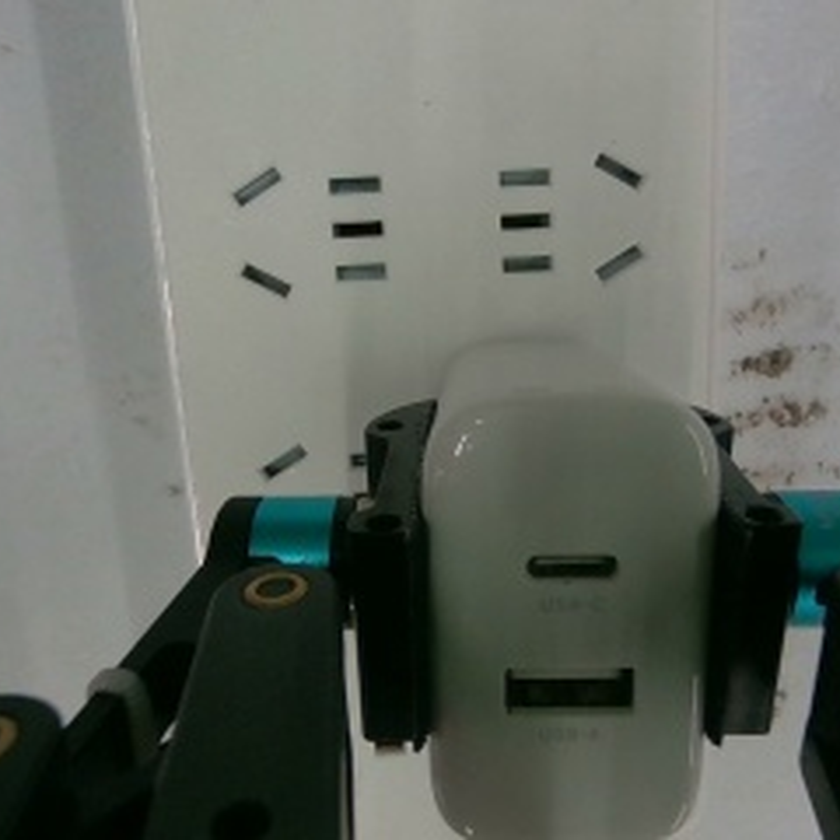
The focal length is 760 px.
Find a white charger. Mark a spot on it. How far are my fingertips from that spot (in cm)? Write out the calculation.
Where the fingertips would meet: at (521, 463), depth ≈ 11.2 cm
White charger: at (572, 614), depth ≈ 7.9 cm
Forward = object depth − fingertip depth = 7.9 − 11.2 = -3.3 cm
Right of the fingertips ≈ 0.3 cm
Down from the fingertips ≈ 1.4 cm
Straight-line distance = √(forward² + right² + down²) = √((-3.3)² + 0.3² + 1.4²) = 3.6 cm
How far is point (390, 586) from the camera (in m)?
0.076
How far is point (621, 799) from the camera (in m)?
0.084
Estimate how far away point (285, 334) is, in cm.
11.6
